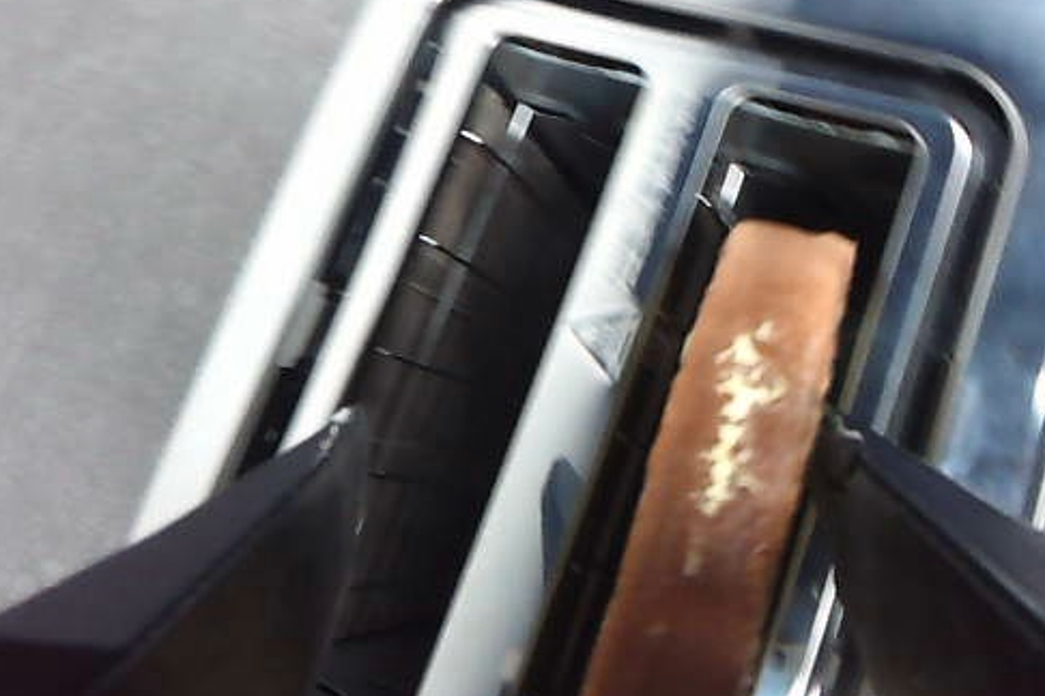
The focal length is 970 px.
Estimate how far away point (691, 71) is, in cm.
19.3
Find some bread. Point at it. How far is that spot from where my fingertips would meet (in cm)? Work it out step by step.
Where the fingertips would meet: pixel (589, 441), depth: about 13.3 cm
Bread: pixel (676, 651), depth: about 12.5 cm
Forward = object depth - fingertip depth = 12.5 - 13.3 = -0.8 cm
Right of the fingertips: about 1.1 cm
Down from the fingertips: about 2.5 cm
Total distance = sqrt(forward^2 + right^2 + down^2) = sqrt((-0.8)^2 + 1.1^2 + 2.5^2) = 2.8 cm
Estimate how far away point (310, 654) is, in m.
0.11
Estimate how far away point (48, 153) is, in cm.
45.7
